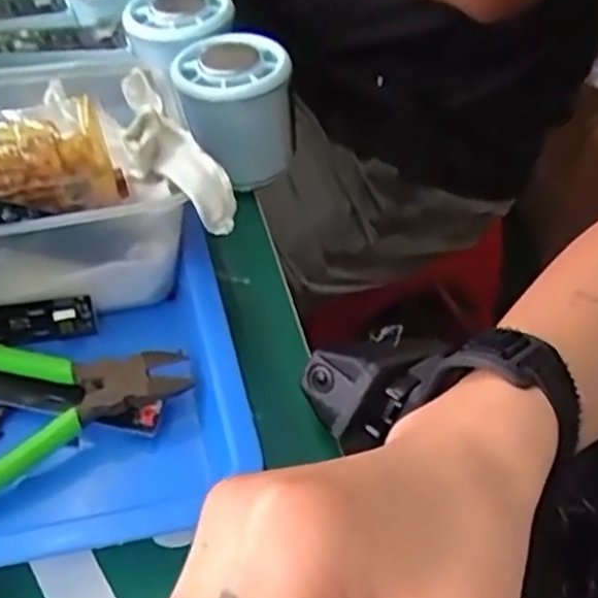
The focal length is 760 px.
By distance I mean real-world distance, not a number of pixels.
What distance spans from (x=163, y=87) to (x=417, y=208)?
1.161 ft

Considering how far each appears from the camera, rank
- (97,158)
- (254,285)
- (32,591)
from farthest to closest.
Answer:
(254,285) > (97,158) > (32,591)

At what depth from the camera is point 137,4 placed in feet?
1.33

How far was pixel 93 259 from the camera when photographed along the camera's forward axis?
0.986 ft

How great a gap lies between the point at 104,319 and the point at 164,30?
15.8cm

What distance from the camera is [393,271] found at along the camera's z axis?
69.5 cm

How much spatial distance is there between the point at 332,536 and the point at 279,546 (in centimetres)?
1.2

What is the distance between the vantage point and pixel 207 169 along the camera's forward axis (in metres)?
0.28

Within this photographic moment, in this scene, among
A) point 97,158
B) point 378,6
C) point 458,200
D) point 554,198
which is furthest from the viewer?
point 554,198

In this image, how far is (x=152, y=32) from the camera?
389mm

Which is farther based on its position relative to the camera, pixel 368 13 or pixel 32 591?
pixel 368 13

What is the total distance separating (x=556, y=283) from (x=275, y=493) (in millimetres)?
220

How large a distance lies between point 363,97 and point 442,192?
0.11 metres

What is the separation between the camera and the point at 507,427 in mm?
232

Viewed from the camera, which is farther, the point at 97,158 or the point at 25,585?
the point at 97,158

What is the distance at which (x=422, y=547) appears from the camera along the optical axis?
7.11 inches

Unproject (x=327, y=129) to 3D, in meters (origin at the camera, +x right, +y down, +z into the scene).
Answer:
(0.024, -0.141, 0.642)

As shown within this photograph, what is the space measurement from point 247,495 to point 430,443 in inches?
2.66

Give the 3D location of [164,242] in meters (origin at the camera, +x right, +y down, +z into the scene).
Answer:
(-0.054, -0.022, 0.307)

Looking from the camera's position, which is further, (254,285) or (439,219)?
(439,219)

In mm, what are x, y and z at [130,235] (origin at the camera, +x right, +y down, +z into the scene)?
(-65, -25, 299)

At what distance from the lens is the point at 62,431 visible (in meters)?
0.27

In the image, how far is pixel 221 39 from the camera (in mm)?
380
